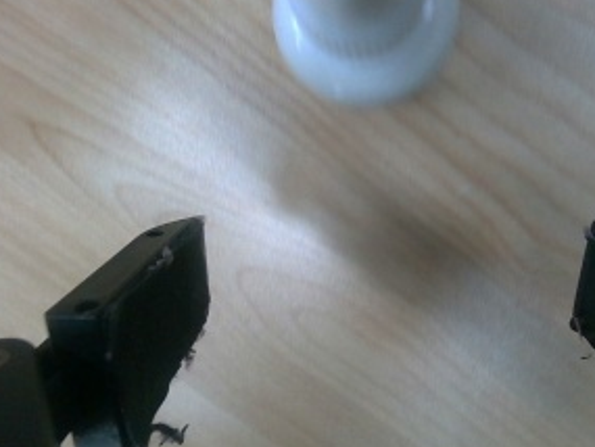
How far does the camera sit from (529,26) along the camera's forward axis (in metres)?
0.110

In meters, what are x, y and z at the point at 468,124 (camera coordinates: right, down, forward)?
(0.047, -0.027, 0.120)

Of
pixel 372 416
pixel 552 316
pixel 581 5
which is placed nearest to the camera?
pixel 581 5

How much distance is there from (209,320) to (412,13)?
4.35 inches

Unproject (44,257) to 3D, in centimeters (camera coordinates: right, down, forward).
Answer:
(-8.2, 1.1, 15.7)

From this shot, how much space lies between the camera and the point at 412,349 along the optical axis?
141mm

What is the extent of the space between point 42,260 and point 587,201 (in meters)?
0.170

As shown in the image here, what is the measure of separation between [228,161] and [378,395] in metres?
0.089

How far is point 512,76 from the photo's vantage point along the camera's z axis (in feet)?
0.375

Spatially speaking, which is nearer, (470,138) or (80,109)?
(470,138)

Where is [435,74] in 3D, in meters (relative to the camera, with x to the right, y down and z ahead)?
(0.037, -0.040, 0.118)

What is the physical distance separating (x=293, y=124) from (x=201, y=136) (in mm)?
28

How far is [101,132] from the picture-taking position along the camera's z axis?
0.142 m

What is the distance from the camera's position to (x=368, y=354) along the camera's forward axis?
0.145 m

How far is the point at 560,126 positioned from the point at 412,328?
0.073 meters

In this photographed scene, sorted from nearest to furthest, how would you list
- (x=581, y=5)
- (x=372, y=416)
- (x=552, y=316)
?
(x=581, y=5), (x=552, y=316), (x=372, y=416)

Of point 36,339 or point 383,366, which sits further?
point 36,339

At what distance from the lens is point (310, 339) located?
0.483ft

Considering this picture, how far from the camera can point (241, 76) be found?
129 mm

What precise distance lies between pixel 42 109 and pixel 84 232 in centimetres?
3.9

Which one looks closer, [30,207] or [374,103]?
[374,103]

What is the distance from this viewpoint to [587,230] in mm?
121

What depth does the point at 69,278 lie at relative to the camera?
0.158m
